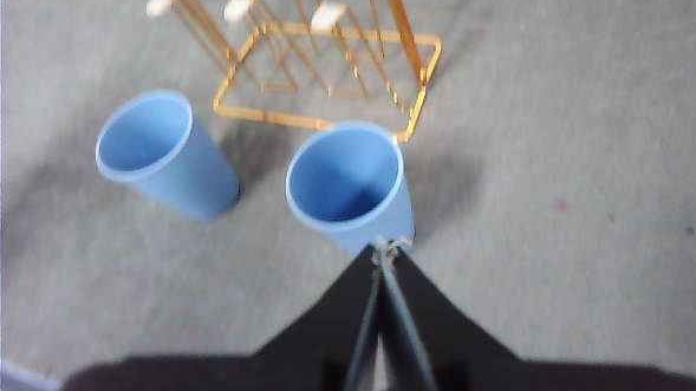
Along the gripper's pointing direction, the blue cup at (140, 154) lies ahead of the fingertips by 33.6 centimetres.
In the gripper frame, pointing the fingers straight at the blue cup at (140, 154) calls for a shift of 21.8 centimetres to the left and 9.9 centimetres down.
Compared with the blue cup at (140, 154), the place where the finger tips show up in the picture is lower.
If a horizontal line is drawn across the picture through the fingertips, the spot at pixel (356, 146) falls above it.
